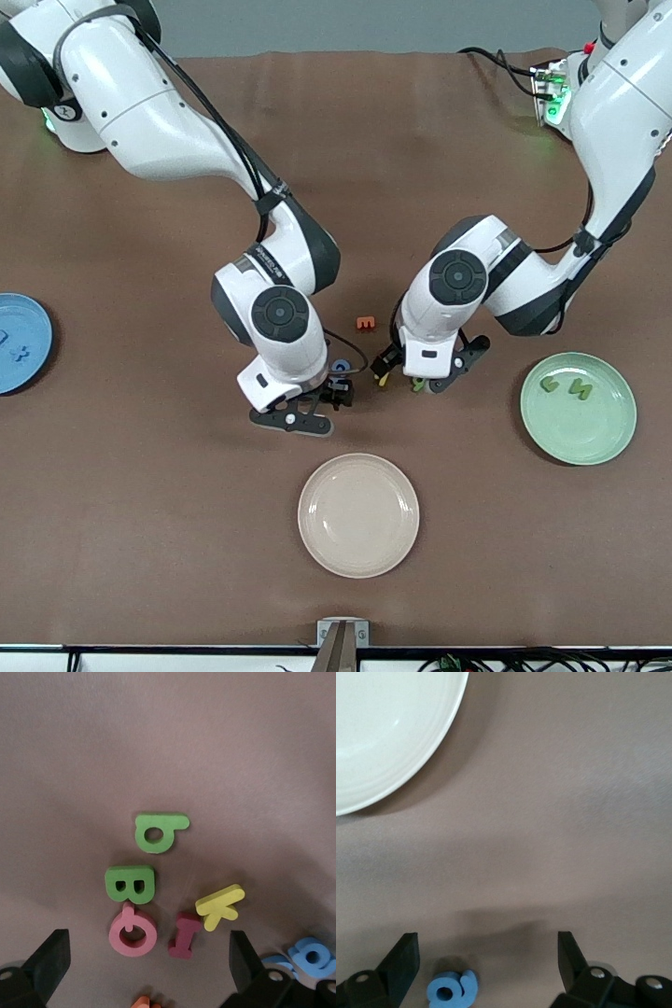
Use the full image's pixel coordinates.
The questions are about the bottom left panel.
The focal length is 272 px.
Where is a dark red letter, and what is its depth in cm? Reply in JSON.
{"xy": [184, 934], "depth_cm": 18.4}
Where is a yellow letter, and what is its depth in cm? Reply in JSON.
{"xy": [219, 907], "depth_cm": 17.9}
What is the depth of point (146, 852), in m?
0.175
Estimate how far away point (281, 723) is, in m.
0.157
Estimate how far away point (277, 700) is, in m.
0.153
